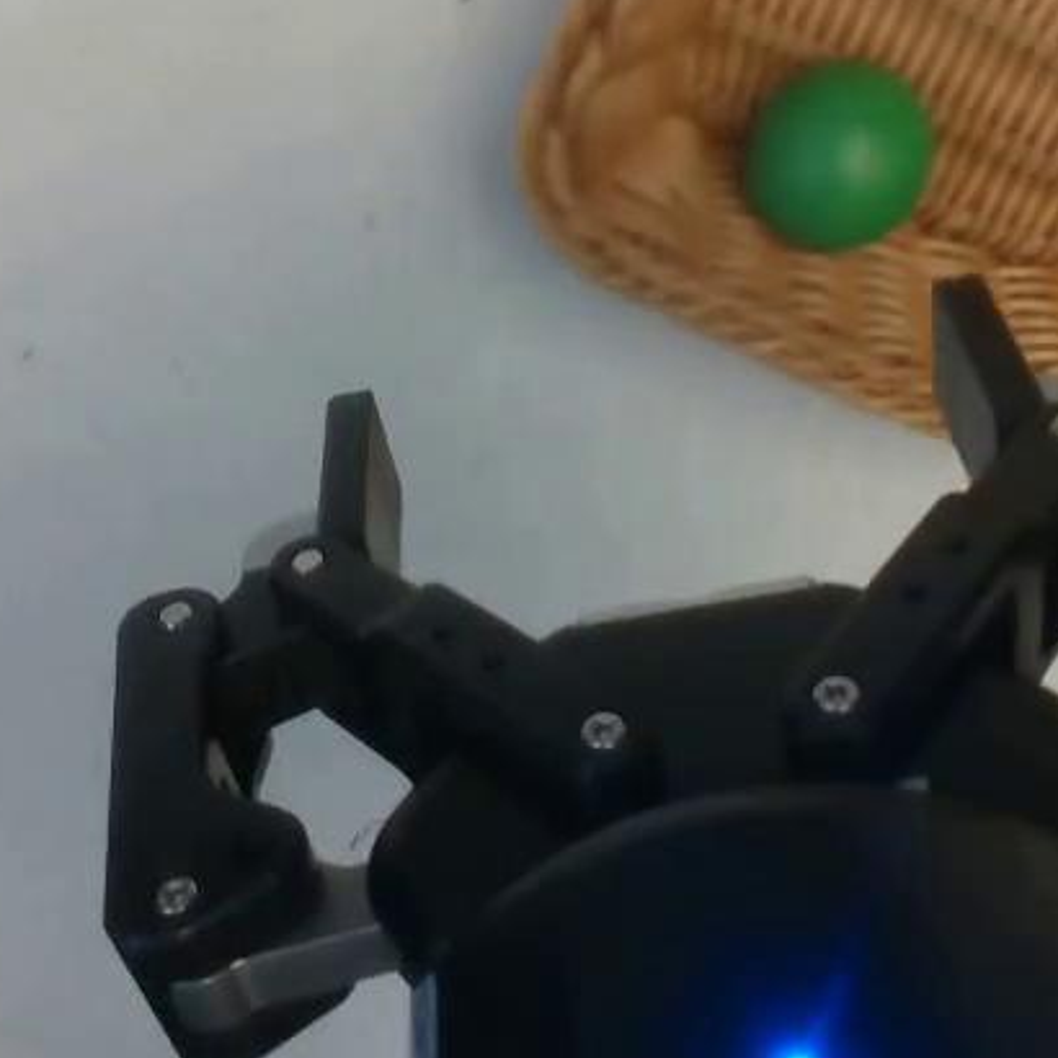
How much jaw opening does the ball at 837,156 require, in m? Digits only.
0.042

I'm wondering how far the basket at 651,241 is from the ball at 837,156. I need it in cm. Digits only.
4.5

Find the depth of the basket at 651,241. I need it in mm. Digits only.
366

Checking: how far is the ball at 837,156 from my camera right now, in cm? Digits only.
35.9

